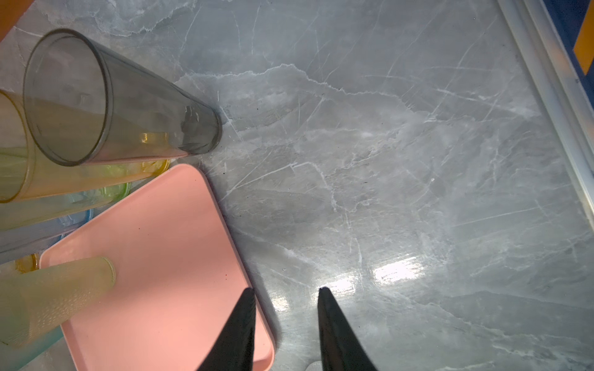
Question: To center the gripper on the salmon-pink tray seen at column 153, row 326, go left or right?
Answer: left

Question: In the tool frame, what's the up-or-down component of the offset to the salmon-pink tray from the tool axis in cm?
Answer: 23.9 cm down

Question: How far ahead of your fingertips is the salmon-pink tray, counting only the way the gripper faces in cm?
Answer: 12.7 cm

